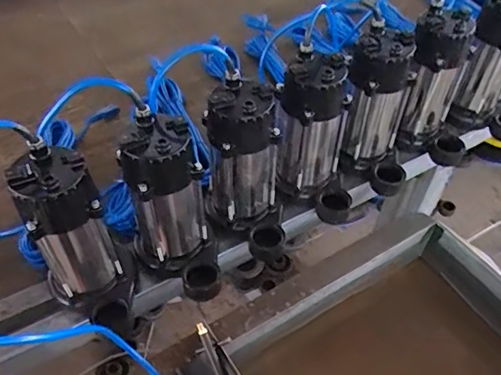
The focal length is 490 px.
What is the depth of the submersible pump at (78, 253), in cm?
61.8
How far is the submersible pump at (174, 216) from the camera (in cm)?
65.6
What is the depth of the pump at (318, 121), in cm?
73.5
